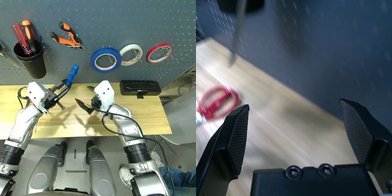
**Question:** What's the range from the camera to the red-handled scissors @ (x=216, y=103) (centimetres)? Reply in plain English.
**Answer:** Looks like 32.5 centimetres.

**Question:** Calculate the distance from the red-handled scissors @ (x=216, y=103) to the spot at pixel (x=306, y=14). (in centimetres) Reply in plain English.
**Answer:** It's about 24.3 centimetres.

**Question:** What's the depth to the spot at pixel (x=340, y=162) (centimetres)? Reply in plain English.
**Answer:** Maybe 26.6 centimetres.

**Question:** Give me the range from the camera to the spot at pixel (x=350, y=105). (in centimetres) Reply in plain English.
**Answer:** Approximately 11.3 centimetres.

